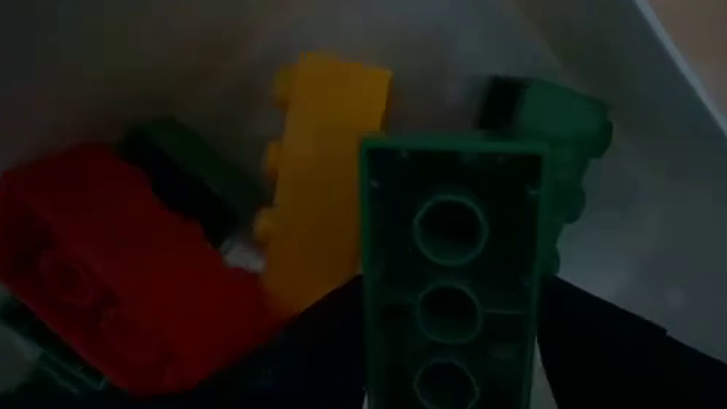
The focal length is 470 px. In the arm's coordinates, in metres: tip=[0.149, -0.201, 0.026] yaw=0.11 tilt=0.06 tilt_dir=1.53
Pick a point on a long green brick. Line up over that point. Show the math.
Long green brick: pixel (450, 310)
Spot straight below the gripper: (458, 292)
Error right in the image: about -0.003 m
Error up in the image: about 0.004 m
Image right, in the arm's axes = (cos(yaw), sin(yaw)) = (cos(0.11), sin(0.11)) = (0.994, 0.110)
Image up, in the arm's axes = (-sin(yaw), cos(yaw)) = (-0.110, 0.994)
Move = error right * image right + error up * image up = -0.003 * (0.994, 0.110) + 0.004 * (-0.110, 0.994) = (-0.003, 0.004) m
Target = tip + move = (0.149, -0.201) + (-0.003, 0.004) = (0.146, -0.197) m
Length of the move = sqrt((-0.003)^2 + 0.004^2) = 0.005 m
Already lined up (within 0.02 m)? 0.005 < 0.02, so yes
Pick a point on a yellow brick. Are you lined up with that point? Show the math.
Yellow brick: pixel (318, 165)
Spot straight below the gripper: (458, 292)
Error right in the image: about -0.031 m
Error up in the image: about 0.029 m
Image right, in the arm's axes = (cos(yaw), sin(yaw)) = (cos(0.11), sin(0.11)) = (0.994, 0.110)
Image up, in the arm's axes = (-sin(yaw), cos(yaw)) = (-0.110, 0.994)
Move = error right * image right + error up * image up = -0.031 * (0.994, 0.110) + 0.029 * (-0.110, 0.994) = (-0.034, 0.025) m
Target = tip + move = (0.149, -0.201) + (-0.034, 0.025) = (0.115, -0.176) m
Length of the move = sqrt((-0.034)^2 + 0.025^2) = 0.042 m
Lined up (within 0.02 m)? 0.042 >= 0.02, so no
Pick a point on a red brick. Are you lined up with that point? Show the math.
Red brick: pixel (102, 289)
Spot straight below the gripper: (458, 292)
Error right in the image: about -0.070 m
Error up in the image: about 0.009 m
Image right, in the arm's axes = (cos(yaw), sin(yaw)) = (cos(0.11), sin(0.11)) = (0.994, 0.110)
Image up, in the arm's axes = (-sin(yaw), cos(yaw)) = (-0.110, 0.994)
Move = error right * image right + error up * image up = -0.070 * (0.994, 0.110) + 0.009 * (-0.110, 0.994) = (-0.071, 0.001) m
Target = tip + move = (0.149, -0.201) + (-0.071, 0.001) = (0.078, -0.200) m
Length of the move = sqrt((-0.071)^2 + 0.001^2) = 0.071 m
Lined up (within 0.02 m)? 0.071 >= 0.02, so no
